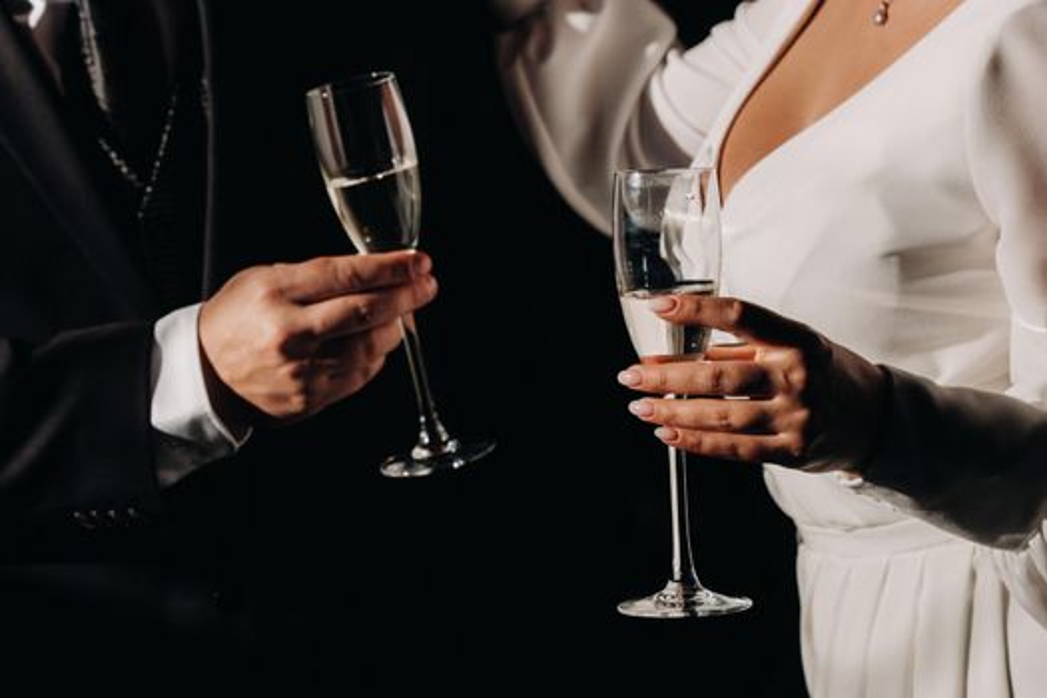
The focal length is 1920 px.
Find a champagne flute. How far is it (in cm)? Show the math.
Pixel: (647, 274)
Endpoints: (663, 170), (683, 617)
Span in the image = sqrt((683 - 663)**2 + (617 - 170)**2) = 447 px
True span ~ 21.7 cm
Distance from the camera = focal length * true span / span in the image = 1920 * 21.7 / 447 = 93.2 cm
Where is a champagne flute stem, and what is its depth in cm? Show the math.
Pixel: (681, 521)
Endpoints: (673, 447), (685, 585)
Span in the image = sqrt((685 - 673)**2 + (585 - 447)**2) = 139 px
True span ~ 7.4 cm
Distance from the camera = focal length * true span / span in the image = 1920 * 7.4 / 139 = 102.2 cm
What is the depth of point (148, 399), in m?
1.19
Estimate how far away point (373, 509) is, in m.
1.39
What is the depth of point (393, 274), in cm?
105.2
